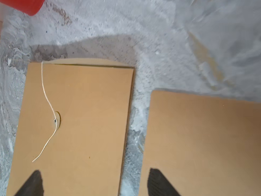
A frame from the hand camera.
> If I'm looking through this camera, how far away is pixel [253, 65]? A rough figure will do.
The image puts pixel [253, 65] at a depth of 0.14 m.
> how much further back is pixel [18, 3] compared to the file bag @ [87, 101]
A rough figure will do.
Along the optical axis, pixel [18, 3] is offset behind the file bag @ [87, 101] by 0.06 m.
> What's the z-distance of pixel [216, 38] from the camera? A rough figure will do.
The camera depth at pixel [216, 38] is 0.15 m.
> Please determine whether pixel [3, 18] is closer to the camera than the button @ [57, 119].
No.
> Between pixel [206, 153] and pixel [114, 188], how much farther out is the latter? A rough figure will do.
The front-to-back separation from pixel [206, 153] back to pixel [114, 188] is 0.04 m.
> is pixel [165, 64] more distant from the lens than the table @ [101, 4]
No.
